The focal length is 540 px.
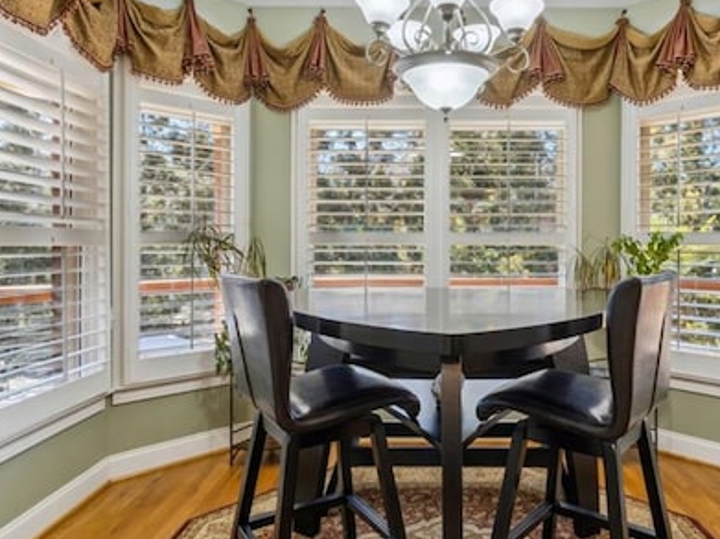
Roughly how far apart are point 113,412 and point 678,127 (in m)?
3.58

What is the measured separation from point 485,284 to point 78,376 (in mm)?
2271

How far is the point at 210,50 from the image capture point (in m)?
3.30

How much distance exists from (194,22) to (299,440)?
101 inches

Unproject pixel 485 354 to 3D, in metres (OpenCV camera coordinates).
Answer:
(0.35, 0.23, 1.47)

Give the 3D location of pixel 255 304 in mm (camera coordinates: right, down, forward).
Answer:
(-268, 91, 1518)

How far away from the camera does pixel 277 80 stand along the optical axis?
3.47 meters

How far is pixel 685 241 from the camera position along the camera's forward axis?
9.76 feet

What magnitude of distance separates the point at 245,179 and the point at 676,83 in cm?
268

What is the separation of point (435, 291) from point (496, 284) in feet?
3.97

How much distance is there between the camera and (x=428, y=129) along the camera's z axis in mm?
3489

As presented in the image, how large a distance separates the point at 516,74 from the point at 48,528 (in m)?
3.33

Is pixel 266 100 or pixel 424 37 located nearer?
pixel 424 37

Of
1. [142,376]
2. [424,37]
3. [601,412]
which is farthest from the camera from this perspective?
[142,376]

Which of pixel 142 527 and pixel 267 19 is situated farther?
pixel 267 19

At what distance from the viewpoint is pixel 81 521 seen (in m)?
2.74

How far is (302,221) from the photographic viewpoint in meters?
3.61

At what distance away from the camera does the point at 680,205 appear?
2984 mm

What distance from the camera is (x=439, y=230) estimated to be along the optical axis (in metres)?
3.50

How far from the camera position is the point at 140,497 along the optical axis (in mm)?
2949

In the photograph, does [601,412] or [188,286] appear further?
[188,286]

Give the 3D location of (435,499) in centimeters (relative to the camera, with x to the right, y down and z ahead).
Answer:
(39, 113, 269)

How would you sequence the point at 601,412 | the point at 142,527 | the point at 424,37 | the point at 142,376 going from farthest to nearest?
the point at 142,376 → the point at 142,527 → the point at 424,37 → the point at 601,412
